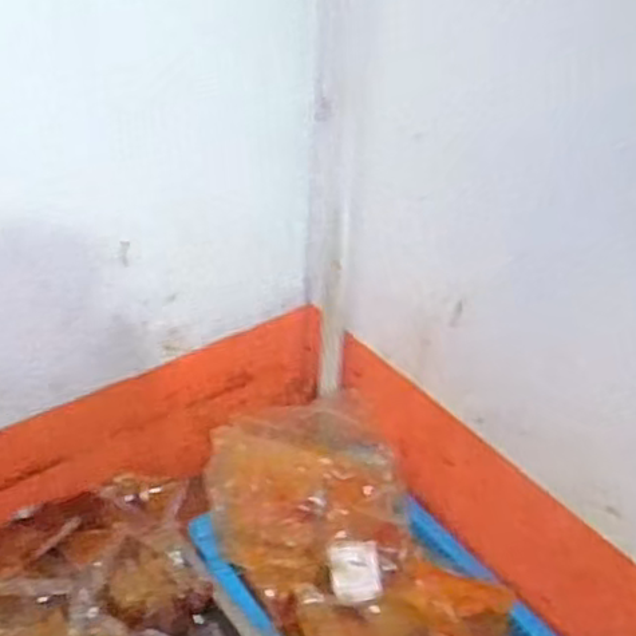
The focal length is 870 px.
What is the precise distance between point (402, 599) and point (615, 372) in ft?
0.829

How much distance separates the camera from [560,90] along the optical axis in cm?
58.1

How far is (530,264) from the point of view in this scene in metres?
0.636

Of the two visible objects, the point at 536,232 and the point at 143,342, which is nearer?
the point at 536,232

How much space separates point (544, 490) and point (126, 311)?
0.352m

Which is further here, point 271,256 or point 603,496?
point 271,256

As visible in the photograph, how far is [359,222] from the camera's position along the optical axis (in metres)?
0.718

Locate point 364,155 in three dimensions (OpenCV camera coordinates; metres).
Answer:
(0.032, -0.122, 0.693)

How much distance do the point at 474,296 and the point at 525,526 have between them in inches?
7.37

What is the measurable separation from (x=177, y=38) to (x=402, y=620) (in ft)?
1.568

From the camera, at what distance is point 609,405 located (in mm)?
616

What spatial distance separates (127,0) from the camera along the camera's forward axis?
60.6cm

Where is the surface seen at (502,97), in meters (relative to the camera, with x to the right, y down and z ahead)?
(0.116, -0.143, 0.612)

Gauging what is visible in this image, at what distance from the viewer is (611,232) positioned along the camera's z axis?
577 millimetres

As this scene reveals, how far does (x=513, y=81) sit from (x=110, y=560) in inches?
18.20

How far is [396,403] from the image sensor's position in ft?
2.652

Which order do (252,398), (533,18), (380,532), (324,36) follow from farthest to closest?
1. (252,398)
2. (380,532)
3. (324,36)
4. (533,18)

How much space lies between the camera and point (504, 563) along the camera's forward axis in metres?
0.737

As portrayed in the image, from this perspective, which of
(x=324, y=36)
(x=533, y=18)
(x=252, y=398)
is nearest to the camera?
(x=533, y=18)

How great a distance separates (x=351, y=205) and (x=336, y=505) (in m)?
0.253

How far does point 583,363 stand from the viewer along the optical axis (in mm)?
623

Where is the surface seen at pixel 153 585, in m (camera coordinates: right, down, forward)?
(-0.136, 0.222, 0.696)

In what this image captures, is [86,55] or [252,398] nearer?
[86,55]
